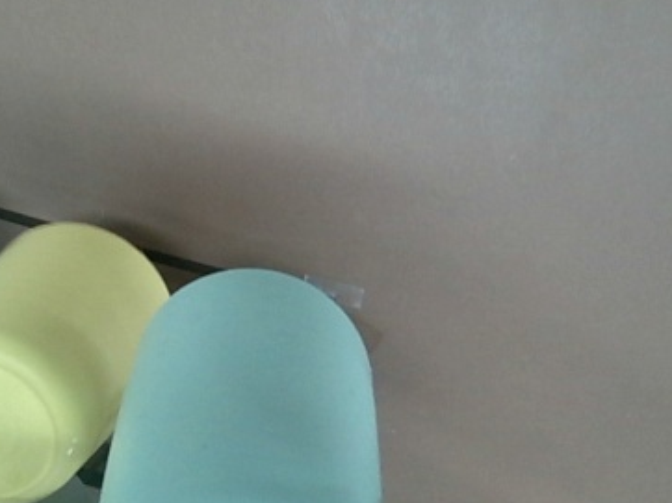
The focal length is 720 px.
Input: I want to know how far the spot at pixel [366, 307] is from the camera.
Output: The depth is 35.5 centimeters.
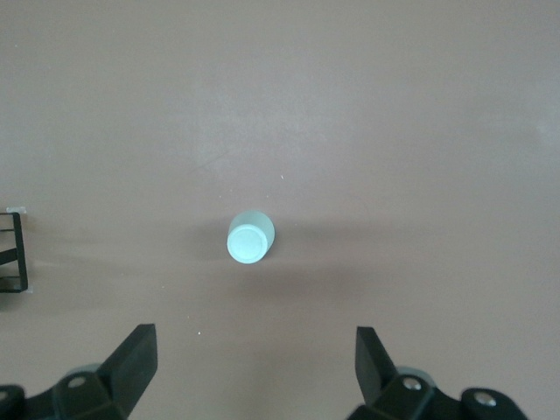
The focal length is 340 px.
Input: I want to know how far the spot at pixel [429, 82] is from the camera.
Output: The depth is 52.7 centimeters.
